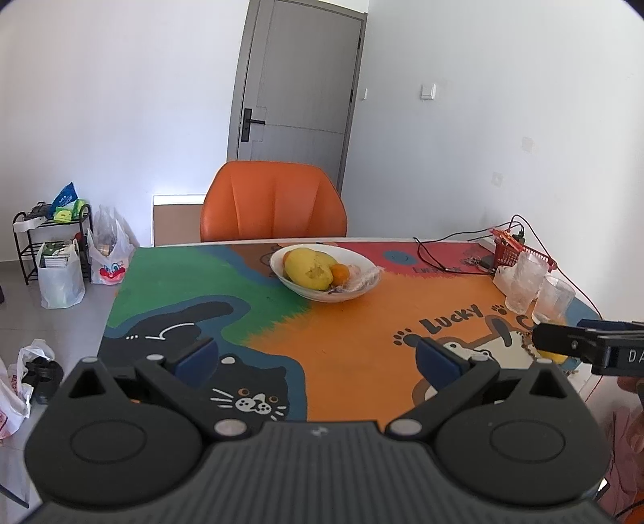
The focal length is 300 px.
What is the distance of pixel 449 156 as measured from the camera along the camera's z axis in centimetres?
122.7

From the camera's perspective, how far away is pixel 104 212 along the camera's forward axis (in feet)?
5.13

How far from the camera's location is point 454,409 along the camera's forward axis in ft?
0.21

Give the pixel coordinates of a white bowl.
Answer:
(358, 292)

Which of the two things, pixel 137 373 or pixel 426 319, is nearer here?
pixel 137 373

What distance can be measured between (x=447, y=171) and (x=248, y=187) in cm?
91.6

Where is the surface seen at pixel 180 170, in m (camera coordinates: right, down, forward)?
(-0.923, -0.656, 1.777)

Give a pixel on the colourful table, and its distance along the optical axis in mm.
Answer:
(354, 355), 398 mm

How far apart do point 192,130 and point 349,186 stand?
3.916 feet

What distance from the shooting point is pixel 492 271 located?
752mm

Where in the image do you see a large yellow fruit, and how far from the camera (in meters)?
(308, 269), 0.456 meters

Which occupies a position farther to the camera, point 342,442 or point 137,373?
point 137,373

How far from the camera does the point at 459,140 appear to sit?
3.785 ft

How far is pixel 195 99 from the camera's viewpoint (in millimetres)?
1598

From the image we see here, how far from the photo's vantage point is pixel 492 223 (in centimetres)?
105.1

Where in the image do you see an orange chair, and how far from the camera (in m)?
(274, 206), 0.978 m

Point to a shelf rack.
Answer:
[48, 226]

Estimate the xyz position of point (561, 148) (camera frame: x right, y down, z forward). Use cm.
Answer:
(83.0, -40.7, 70.3)

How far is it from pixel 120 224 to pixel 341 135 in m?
1.74

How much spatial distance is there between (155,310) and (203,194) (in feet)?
5.56

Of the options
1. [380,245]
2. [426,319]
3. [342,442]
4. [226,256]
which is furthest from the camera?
[380,245]

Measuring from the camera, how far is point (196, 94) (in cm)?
158.4
